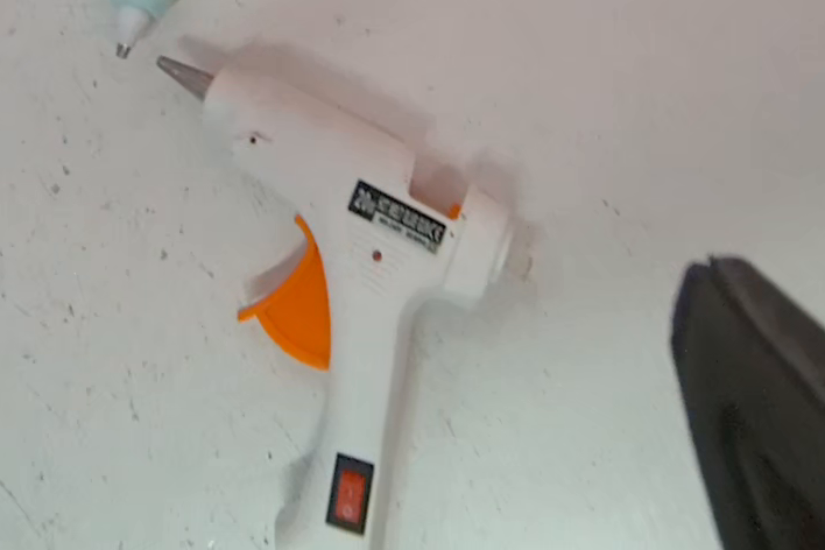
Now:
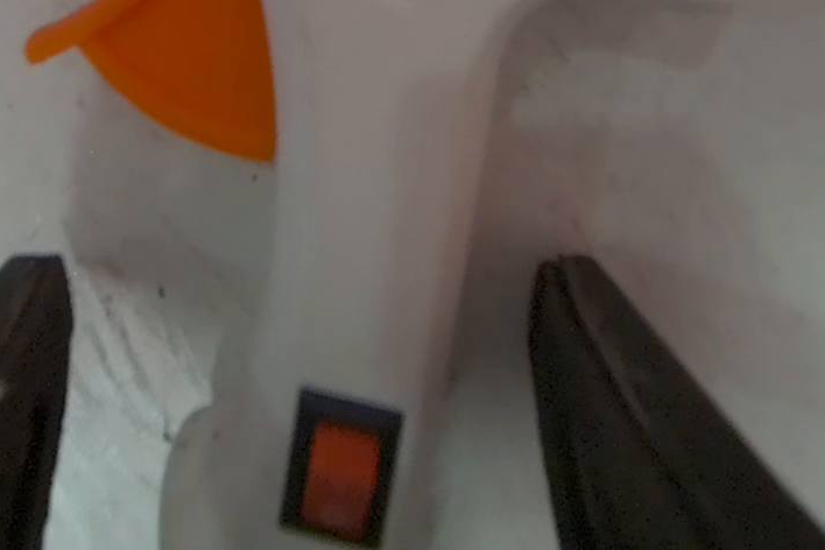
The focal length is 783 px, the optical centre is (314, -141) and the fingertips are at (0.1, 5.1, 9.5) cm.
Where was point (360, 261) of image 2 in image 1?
[360, 397]
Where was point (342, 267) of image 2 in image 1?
[353, 400]
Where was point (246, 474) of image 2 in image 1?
[312, 500]
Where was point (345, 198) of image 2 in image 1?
[355, 371]
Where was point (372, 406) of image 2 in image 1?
[363, 461]
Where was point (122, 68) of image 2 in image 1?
[269, 328]
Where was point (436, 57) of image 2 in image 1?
[386, 317]
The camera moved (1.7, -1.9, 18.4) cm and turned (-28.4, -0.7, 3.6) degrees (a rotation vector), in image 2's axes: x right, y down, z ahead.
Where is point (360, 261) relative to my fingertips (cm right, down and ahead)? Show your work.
Match in image 1: (360, 397)
Lens distortion: small, but non-square pixels can throw off triangulation
Depth by eye ~ 8.0 cm
Right of the camera ~ 0.5 cm
Down from the camera ~ 3.8 cm
From the fingertips = (right, down, depth) - fingertips = (0.5, 3.8, 8.0) - (0.1, 5.1, 9.5) = (0.4, -1.3, -1.5) cm
Is that point where the fingertips would close? maybe
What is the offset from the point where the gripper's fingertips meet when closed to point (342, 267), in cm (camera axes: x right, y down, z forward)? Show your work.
Match in image 1: (353, 400)
Lens distortion: small, but non-square pixels can throw off triangulation
Depth by eye ~ 8.1 cm
Right of the camera ~ 0.3 cm
Down from the camera ~ 3.9 cm
From the fingertips = (right, down, depth) - fingertips = (0.3, 3.9, 8.1) - (0.1, 5.1, 9.5) = (0.2, -1.2, -1.4) cm
Is that point where the fingertips would close? maybe
